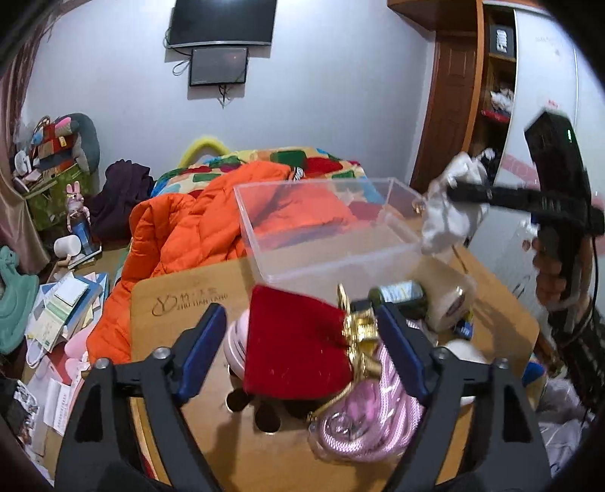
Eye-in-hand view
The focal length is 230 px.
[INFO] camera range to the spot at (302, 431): 13.2 cm
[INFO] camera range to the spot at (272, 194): 29.2 cm
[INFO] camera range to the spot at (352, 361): 13.4 cm
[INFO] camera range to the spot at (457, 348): 16.4 cm
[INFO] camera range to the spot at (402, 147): 224.7 cm
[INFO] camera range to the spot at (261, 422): 13.5 cm
